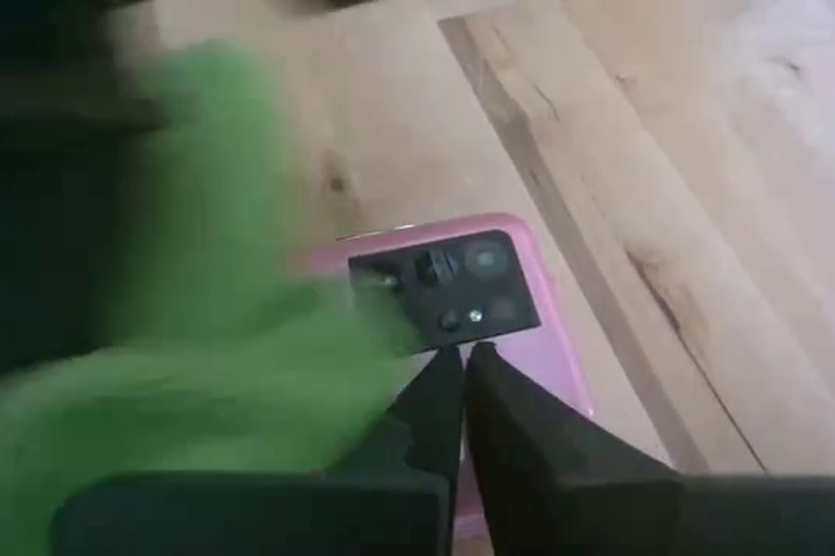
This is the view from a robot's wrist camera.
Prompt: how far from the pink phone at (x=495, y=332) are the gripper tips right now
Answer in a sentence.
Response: The pink phone at (x=495, y=332) is located 1.2 cm from the end effector's fingertips.

